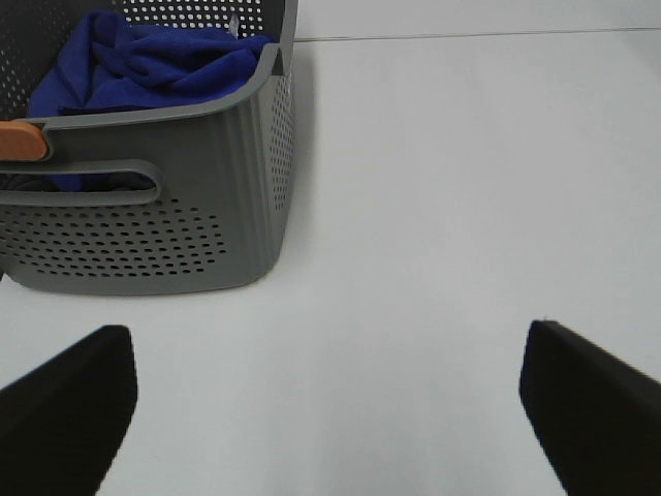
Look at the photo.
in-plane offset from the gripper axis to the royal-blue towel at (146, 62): 0.168 m to the left, then 0.044 m up.
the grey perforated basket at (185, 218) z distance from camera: 0.349 m.
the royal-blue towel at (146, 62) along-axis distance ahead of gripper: 0.412 m.
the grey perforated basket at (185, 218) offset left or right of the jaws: 0.095 m to the left.
